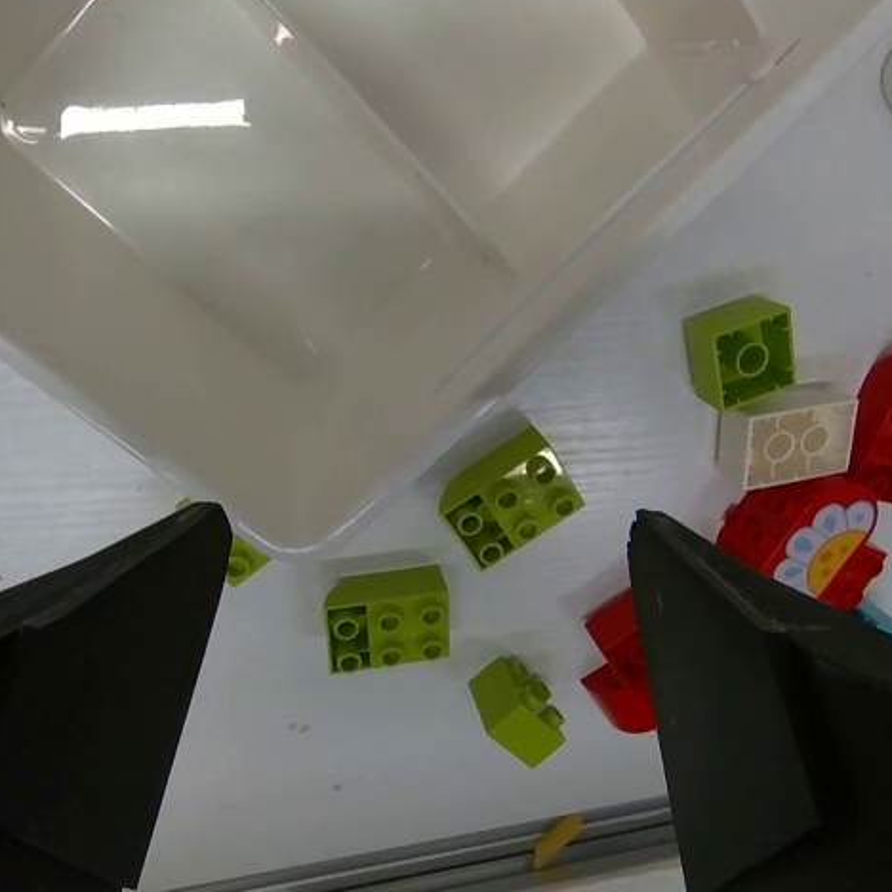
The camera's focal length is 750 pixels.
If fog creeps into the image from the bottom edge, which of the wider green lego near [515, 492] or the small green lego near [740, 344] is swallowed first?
The wider green lego
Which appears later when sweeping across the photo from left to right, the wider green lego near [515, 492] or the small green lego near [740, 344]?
The small green lego
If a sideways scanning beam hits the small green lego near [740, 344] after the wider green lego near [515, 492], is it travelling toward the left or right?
Right
